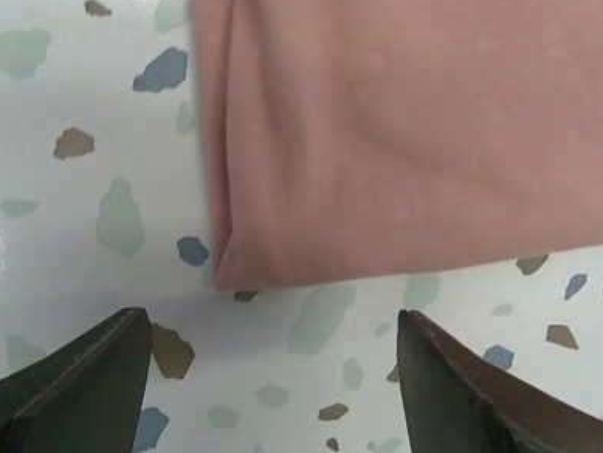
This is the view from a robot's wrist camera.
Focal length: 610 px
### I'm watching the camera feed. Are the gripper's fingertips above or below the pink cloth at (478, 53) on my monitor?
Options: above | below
below

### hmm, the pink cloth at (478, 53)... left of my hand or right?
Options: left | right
right

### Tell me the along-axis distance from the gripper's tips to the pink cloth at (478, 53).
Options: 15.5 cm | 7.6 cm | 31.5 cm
7.6 cm

